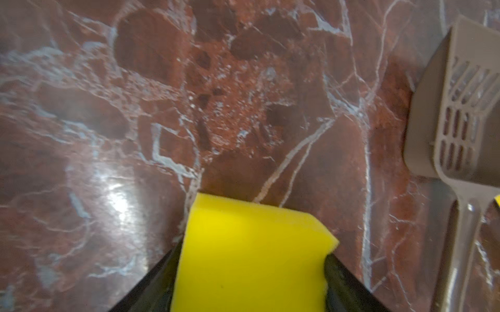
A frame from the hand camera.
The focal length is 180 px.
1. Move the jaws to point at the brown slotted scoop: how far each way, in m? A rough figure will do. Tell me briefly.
Just 0.17 meters right and 0.03 meters up.
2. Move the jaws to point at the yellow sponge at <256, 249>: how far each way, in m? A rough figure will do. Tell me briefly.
Just 0.00 meters right and 0.02 meters up.
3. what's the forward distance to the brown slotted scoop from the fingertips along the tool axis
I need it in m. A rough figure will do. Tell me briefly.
Still 0.07 meters.
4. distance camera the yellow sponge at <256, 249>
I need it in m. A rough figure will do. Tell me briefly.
Maybe 0.08 meters.
